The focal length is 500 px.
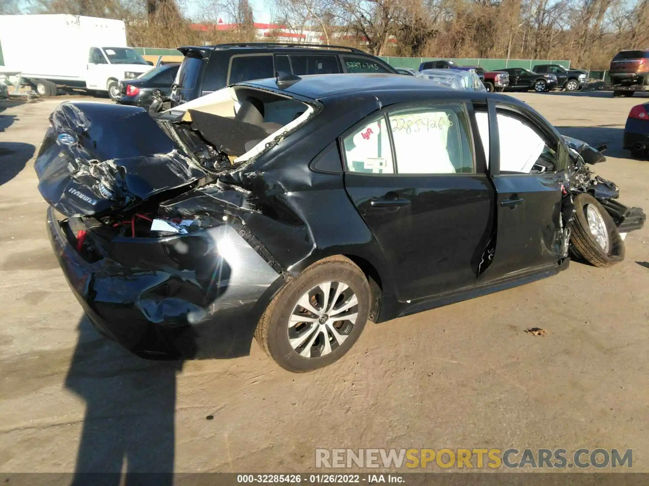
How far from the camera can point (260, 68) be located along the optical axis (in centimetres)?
752

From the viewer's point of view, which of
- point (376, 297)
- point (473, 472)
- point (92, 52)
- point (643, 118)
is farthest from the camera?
point (92, 52)

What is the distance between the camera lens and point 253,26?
127ft

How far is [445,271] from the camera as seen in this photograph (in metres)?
3.58

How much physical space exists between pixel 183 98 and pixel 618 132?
12.6 metres

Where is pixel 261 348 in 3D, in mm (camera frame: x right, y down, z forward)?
(-408, 687, 3213)

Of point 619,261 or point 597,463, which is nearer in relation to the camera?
point 597,463

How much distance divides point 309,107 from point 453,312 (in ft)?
6.78

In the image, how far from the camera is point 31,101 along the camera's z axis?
1967cm

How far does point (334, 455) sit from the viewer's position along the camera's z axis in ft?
8.61

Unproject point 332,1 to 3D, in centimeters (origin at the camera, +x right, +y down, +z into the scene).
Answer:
(68, -1983, 4072)

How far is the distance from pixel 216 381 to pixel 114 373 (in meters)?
0.65

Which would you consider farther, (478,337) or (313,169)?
(478,337)

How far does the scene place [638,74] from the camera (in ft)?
86.9

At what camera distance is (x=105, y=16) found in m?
37.2

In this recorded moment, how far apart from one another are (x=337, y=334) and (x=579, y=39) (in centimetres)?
5825

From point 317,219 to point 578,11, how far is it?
59.8 m

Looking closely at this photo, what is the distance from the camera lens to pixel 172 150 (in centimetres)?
305

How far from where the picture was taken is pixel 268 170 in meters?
2.84

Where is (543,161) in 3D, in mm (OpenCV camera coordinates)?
(1942, -728, 4406)

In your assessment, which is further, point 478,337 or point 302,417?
point 478,337

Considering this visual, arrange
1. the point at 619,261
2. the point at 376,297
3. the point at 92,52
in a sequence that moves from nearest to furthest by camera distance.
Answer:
1. the point at 376,297
2. the point at 619,261
3. the point at 92,52

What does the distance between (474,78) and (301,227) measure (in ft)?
48.3
